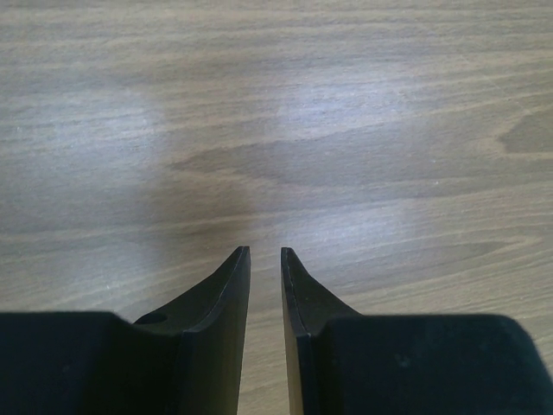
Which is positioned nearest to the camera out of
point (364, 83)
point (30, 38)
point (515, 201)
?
point (30, 38)

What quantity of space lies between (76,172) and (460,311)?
250 mm

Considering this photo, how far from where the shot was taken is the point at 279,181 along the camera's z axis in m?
0.176

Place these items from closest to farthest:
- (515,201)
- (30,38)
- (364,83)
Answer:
(30,38), (364,83), (515,201)

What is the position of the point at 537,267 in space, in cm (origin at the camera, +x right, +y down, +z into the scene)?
(18.5, 4.0, 24.0)

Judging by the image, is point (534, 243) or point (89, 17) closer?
point (89, 17)

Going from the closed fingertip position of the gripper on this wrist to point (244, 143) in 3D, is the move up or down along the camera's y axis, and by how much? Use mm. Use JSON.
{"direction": "up", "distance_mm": 52}

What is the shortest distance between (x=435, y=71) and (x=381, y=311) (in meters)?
0.145

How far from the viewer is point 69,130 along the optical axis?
0.481 feet

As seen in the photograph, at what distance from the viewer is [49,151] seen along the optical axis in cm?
14.7

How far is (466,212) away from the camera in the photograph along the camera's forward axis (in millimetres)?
211

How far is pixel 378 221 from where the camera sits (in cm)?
19.7

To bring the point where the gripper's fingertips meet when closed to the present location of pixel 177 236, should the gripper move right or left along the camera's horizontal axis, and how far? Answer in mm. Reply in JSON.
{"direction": "left", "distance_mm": 45}

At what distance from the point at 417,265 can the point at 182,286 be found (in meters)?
0.143

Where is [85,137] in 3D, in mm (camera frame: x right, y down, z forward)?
(-86, -33, 149)

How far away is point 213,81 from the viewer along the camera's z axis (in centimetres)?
15.6

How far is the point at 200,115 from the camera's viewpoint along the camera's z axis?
0.158 meters

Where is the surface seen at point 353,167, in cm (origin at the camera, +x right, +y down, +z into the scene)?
(4.1, -2.4, 18.4)

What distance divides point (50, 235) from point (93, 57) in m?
0.083

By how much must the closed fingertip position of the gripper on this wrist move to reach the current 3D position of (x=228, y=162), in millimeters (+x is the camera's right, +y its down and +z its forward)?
(-18, -43, 18)

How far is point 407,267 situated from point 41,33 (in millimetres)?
220

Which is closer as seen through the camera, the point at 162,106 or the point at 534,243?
the point at 162,106

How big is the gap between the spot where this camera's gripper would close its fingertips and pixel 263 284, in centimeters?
4.6

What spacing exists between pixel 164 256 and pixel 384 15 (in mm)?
163

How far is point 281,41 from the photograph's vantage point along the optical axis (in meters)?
0.158

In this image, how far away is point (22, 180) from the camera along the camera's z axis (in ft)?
0.482
